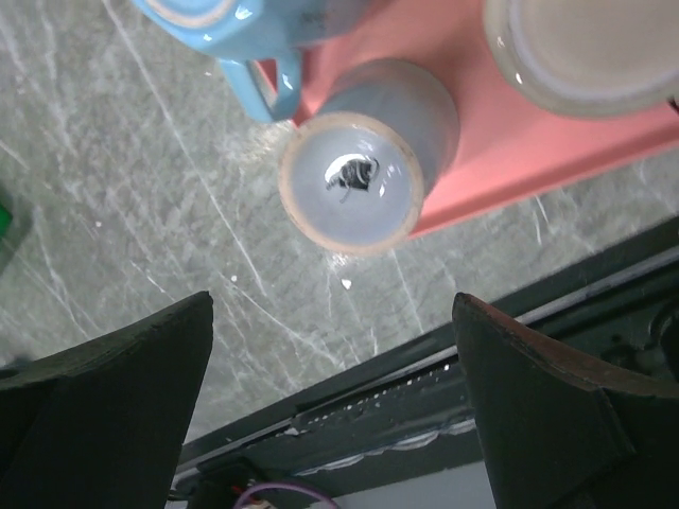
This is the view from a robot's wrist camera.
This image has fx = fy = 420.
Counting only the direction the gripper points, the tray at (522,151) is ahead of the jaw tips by 4.7 inches.
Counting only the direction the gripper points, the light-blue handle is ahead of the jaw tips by 3.8 inches.
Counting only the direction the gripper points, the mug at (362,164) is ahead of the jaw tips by 2.4 inches.
